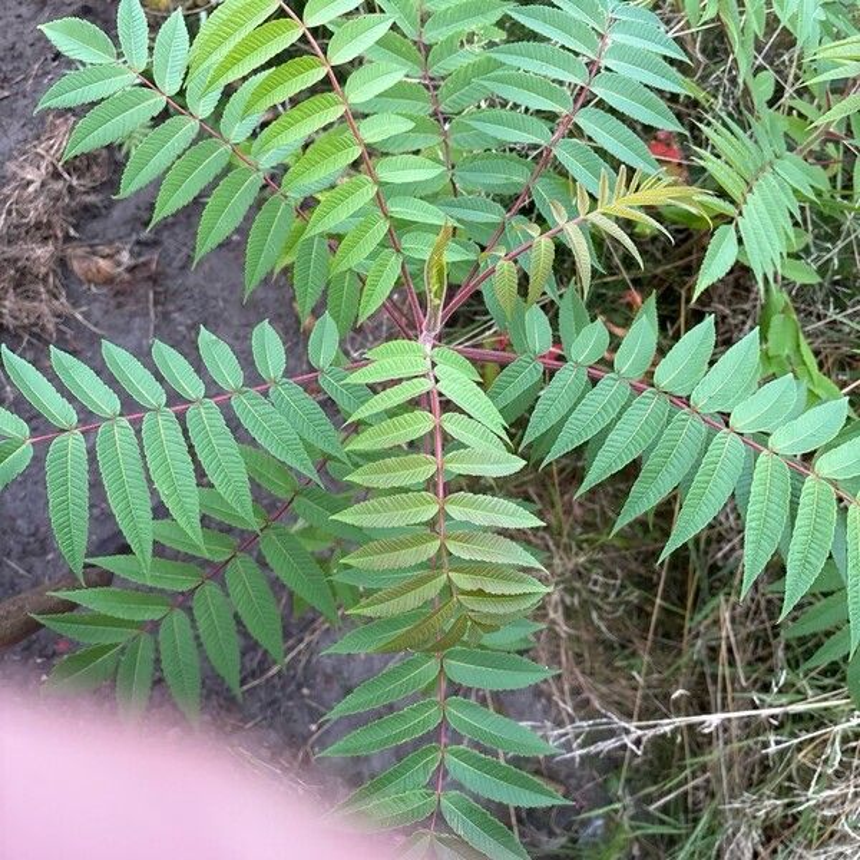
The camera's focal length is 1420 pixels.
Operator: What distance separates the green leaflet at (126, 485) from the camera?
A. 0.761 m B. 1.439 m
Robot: A
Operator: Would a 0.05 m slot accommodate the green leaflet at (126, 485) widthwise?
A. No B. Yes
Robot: B
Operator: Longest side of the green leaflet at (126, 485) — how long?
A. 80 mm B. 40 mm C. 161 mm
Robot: A
